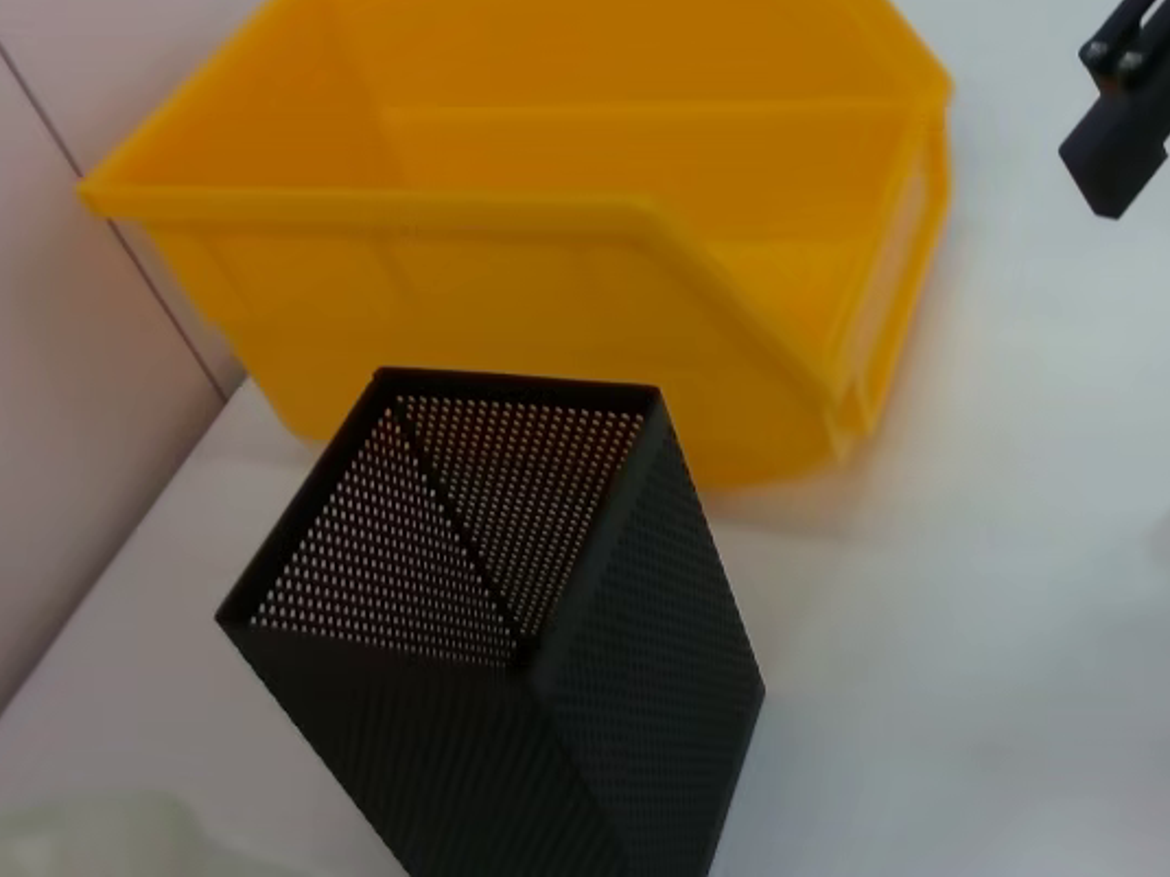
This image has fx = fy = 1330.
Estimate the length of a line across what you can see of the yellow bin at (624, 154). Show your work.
True size: about 23.9 cm
Edge pixels: (161, 250), (947, 180)
Size in pixels = sqrt((947 - 161)^2 + (250 - 180)^2) = 789 px
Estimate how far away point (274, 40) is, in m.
0.442
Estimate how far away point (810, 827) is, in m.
0.313
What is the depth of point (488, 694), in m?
0.239
